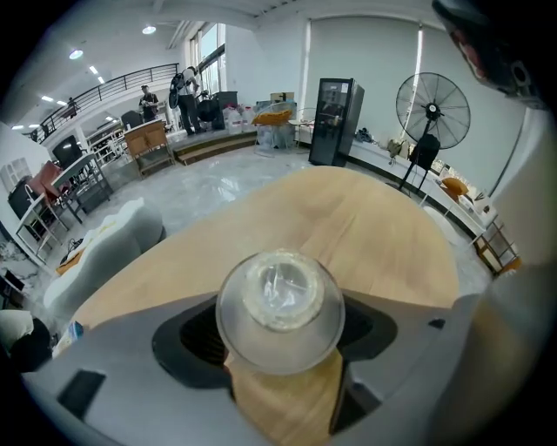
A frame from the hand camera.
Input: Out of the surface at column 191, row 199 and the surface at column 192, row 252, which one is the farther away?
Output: the surface at column 191, row 199
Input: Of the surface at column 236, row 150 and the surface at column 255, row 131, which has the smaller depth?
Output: the surface at column 236, row 150
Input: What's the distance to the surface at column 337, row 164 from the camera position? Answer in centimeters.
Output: around 154.7 cm
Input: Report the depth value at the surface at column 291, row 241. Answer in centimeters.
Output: around 21.6 cm
